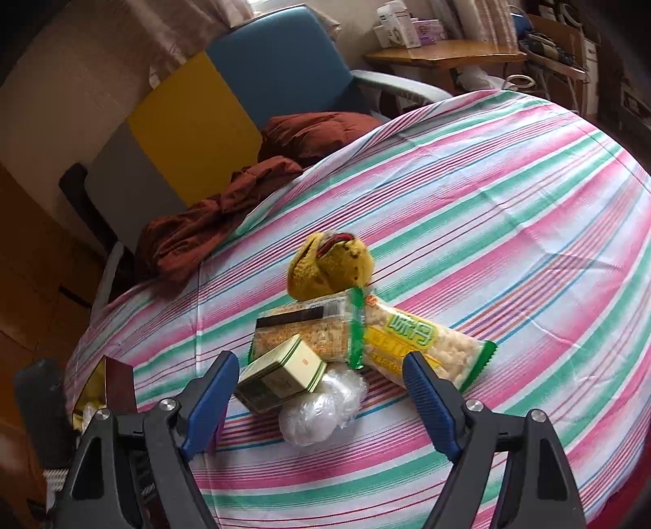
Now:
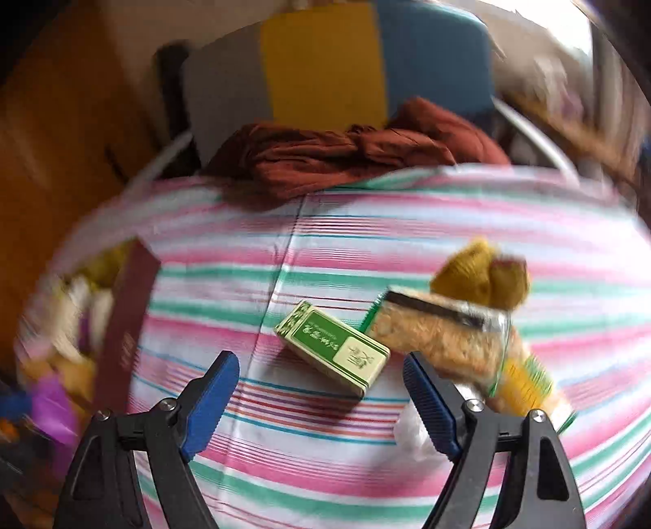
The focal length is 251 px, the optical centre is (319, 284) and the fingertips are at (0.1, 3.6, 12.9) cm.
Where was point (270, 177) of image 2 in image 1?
[167, 268]
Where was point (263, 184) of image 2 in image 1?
[166, 276]
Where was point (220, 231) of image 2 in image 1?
[157, 324]
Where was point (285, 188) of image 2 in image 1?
[179, 271]
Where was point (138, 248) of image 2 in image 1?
[109, 363]
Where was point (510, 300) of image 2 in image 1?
[346, 276]
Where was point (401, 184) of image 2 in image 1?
[262, 218]
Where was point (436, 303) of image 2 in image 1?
[286, 312]
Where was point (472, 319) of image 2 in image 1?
[313, 312]
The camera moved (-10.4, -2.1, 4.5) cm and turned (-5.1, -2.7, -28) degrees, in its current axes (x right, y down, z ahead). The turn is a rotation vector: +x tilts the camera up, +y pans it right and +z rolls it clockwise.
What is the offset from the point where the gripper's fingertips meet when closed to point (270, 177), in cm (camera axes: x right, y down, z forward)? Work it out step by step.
Match in image 1: (167, 268)
Lens distortion: too large to triangulate
Estimated depth ≈ 26.4 cm
Right of the camera ≈ -5.6 cm
Down from the camera ≈ -12.3 cm
Offset = (right, down, depth) - fingertips = (-5.6, -12.3, 26.4) - (0.1, 3.6, 12.9) = (-5.7, -15.9, 13.5) cm
Is that point where the fingertips would close? no
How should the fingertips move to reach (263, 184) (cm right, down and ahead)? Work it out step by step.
Match in image 1: (166, 276)
Lens distortion: too large to triangulate
Estimated depth ≈ 27.0 cm
Right of the camera ≈ -6.6 cm
Down from the camera ≈ -11.6 cm
Offset = (right, down, depth) - fingertips = (-6.6, -11.6, 27.0) - (0.1, 3.6, 12.9) = (-6.7, -15.2, 14.1) cm
Is that point where the fingertips would close? no
